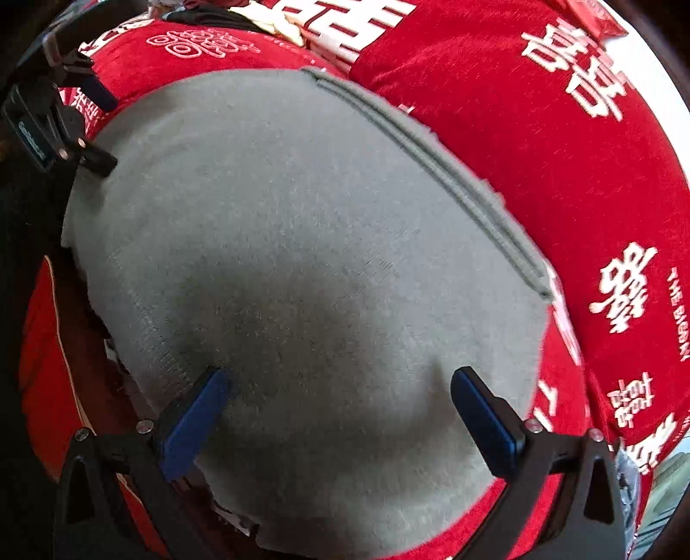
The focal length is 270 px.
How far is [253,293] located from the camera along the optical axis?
0.108 m

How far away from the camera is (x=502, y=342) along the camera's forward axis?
0.507 feet

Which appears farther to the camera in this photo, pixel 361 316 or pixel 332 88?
pixel 332 88

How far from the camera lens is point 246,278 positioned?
10.9 cm

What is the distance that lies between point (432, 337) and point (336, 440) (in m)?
0.071

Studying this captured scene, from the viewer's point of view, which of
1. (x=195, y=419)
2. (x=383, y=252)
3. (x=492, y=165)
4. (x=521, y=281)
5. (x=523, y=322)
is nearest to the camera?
(x=195, y=419)

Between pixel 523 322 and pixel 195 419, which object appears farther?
pixel 523 322

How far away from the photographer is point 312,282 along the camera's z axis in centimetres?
12.0

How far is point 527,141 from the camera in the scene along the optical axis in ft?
1.011

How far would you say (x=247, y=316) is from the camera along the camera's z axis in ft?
0.339

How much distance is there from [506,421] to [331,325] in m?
0.080

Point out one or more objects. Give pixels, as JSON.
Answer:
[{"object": "red cloth", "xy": [561, 151]}]

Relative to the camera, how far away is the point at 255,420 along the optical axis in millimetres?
90

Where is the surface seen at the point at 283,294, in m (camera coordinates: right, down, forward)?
(-0.024, 0.000, 0.112)

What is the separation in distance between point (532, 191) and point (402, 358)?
0.433m

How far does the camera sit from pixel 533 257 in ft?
0.754

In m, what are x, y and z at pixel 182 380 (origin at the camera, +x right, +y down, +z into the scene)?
(-0.061, 0.034, 0.087)

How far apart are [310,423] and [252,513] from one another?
0.159 ft
